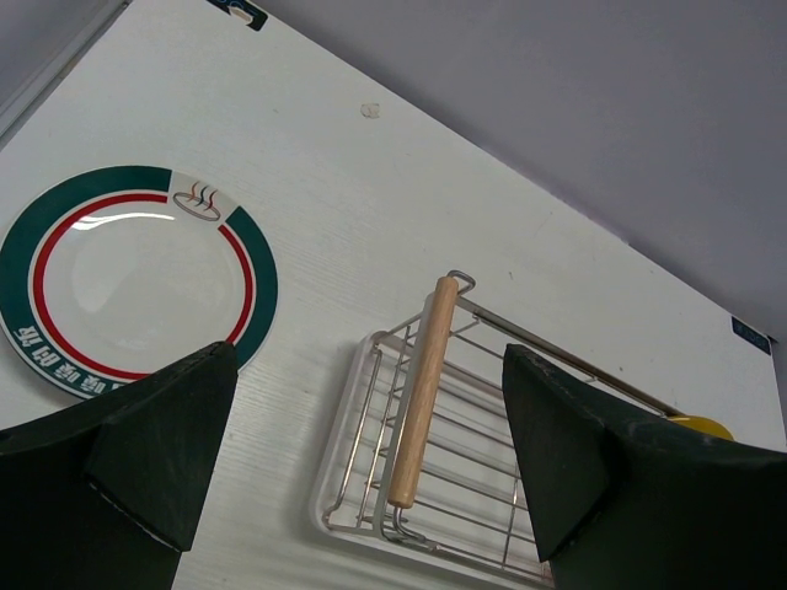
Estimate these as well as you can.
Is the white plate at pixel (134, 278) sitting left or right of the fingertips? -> left
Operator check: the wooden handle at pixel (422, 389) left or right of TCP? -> right
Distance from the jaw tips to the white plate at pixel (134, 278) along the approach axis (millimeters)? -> approximately 175 mm
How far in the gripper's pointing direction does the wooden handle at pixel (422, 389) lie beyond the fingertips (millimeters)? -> approximately 56 mm
